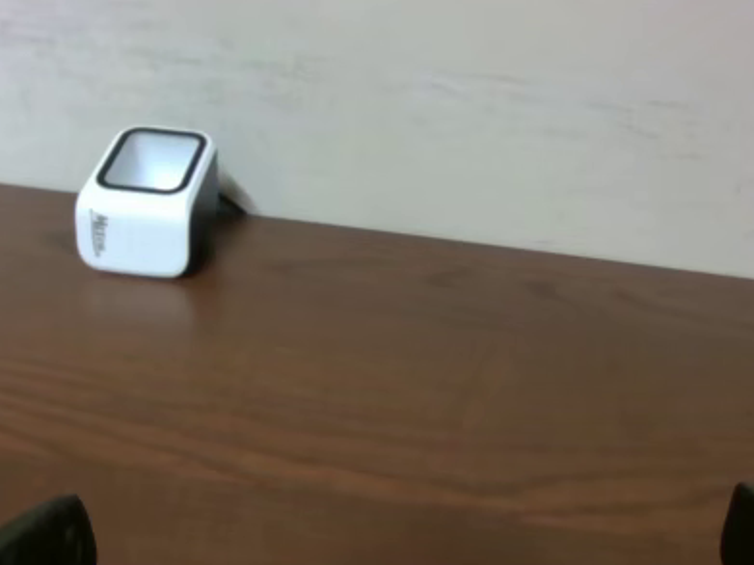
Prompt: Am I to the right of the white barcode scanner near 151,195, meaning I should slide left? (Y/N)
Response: Y

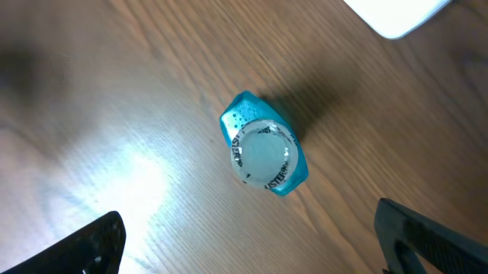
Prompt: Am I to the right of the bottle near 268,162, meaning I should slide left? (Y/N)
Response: N

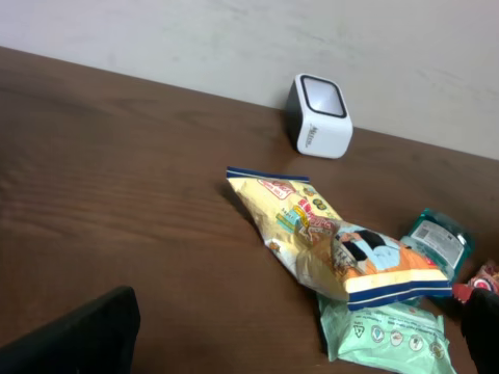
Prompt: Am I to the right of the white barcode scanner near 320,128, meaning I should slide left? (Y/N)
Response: N

